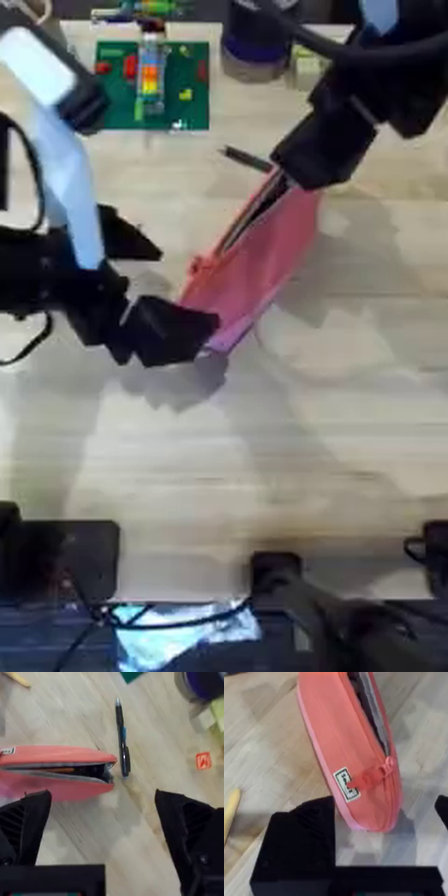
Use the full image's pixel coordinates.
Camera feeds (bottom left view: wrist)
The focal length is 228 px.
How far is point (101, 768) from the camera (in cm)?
34.7
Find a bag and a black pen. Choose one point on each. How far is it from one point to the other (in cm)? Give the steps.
Bag: pixel (37, 770), depth: about 30.4 cm
Black pen: pixel (121, 737), depth: about 41.4 cm
Difference in the image plane: about 13.8 cm
Depth difference = 41.4 - 30.4 = 11.0 cm
Straight-line distance = sqrt(difference in the image plane^2 + depth difference^2) = sqrt(13.8^2 + 11.0^2) = 17.6 cm
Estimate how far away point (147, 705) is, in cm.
42.7
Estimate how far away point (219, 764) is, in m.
0.457
